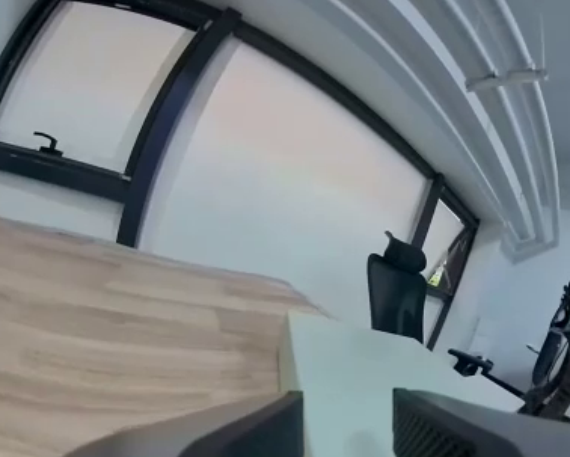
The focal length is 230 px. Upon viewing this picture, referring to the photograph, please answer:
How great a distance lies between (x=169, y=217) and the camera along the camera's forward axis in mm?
951

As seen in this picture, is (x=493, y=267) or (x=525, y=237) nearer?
(x=493, y=267)

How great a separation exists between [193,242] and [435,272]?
1.913m

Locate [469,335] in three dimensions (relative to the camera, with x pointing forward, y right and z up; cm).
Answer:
(93.3, 105.4, -58.8)

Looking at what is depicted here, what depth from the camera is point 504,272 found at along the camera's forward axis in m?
1.737

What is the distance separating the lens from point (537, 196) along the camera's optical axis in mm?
1195

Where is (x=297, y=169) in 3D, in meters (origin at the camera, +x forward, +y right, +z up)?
(1.132, 0.057, 0.286)

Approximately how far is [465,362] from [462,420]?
3.865ft

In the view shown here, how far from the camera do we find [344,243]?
127.1 centimetres

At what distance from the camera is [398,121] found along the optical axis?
118.7cm

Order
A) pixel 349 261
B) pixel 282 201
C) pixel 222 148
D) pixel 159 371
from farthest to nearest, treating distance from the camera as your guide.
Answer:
1. pixel 349 261
2. pixel 282 201
3. pixel 222 148
4. pixel 159 371

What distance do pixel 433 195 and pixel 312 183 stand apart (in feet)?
3.171

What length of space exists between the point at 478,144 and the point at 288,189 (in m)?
1.312

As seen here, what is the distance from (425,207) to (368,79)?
37.52 inches

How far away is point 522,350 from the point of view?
1.384 metres

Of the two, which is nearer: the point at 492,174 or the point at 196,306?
the point at 196,306

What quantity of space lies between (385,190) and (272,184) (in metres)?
0.721

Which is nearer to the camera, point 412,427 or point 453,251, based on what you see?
point 412,427

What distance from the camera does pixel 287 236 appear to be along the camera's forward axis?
1139 mm

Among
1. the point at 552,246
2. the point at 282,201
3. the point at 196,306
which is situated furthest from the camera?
the point at 552,246

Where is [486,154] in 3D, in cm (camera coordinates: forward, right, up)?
(122.3, 134.7, 60.7)

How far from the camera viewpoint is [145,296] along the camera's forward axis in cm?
33.6

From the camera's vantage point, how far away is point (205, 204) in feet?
3.279
